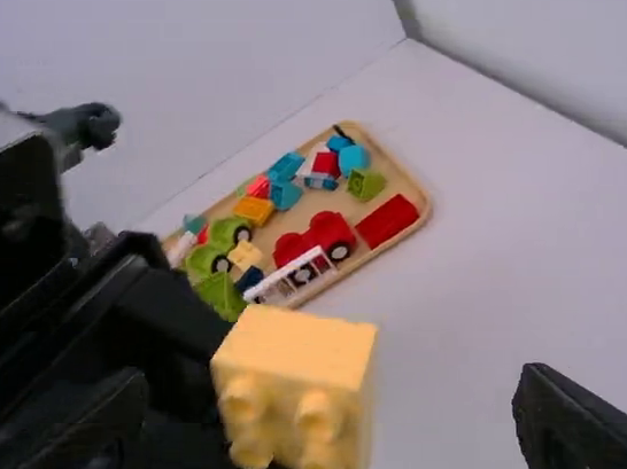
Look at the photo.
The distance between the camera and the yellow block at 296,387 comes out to nine centimetres.
